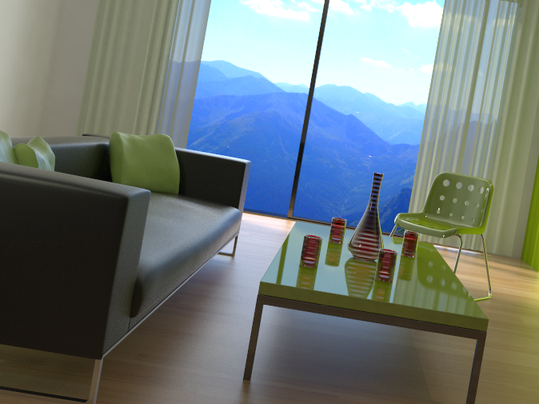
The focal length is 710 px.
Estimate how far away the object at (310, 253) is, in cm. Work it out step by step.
Endpoints: (314, 235), (307, 267)
Physical size ≈ 13.5 cm
Size in the image = √((314 − 307)² + (267 − 235)²) = 33 px
Depth = focal length × physical size / size in the image = 710 × 13.5 / 33 = 290.5 cm
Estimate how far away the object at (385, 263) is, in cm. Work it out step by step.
Endpoints: (389, 248), (383, 281)
Physical size ≈ 13.4 cm
Size in the image = √((389 − 383)² + (281 − 248)²) = 34 px
Depth = focal length × physical size / size in the image = 710 × 13.4 / 34 = 279.8 cm
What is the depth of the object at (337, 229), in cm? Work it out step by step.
Endpoints: (339, 217), (335, 243)
Physical size ≈ 13.3 cm
Size in the image = √((339 − 335)² + (243 − 217)²) = 26 px
Depth = focal length × physical size / size in the image = 710 × 13.3 / 26 = 363.2 cm
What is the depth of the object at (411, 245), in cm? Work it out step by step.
Endpoints: (412, 231), (407, 256)
Physical size ≈ 12.9 cm
Size in the image = √((412 − 407)² + (256 − 231)²) = 25 px
Depth = focal length × physical size / size in the image = 710 × 12.9 / 25 = 366.4 cm
